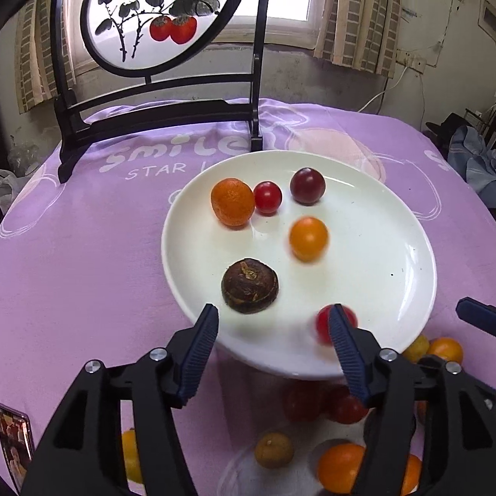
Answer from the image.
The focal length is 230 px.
If the dark plum were nudged slightly leftward in the image, would it get farther sideways from the tangerine seen at (x=232, y=201)? -> no
A tally swapped the sizes of the two items. Which item, the dark plum or the white plate seen at (x=402, y=244), did it record as the large one? -> the dark plum
Along a one-metre shelf, which could you line up more of, end to end: the white plate seen at (x=402, y=244) or the brown round fruit seen at (x=250, y=285)? -> the brown round fruit
Imagine arms parked at each side of the frame. Which arm, right or left, would need to stretch less to reach the white plate seen at (x=402, y=244)? -> right
To find the white plate seen at (x=402, y=244) in a copy of this photo flipped top-to-bottom, should you look on the left or right? -> right
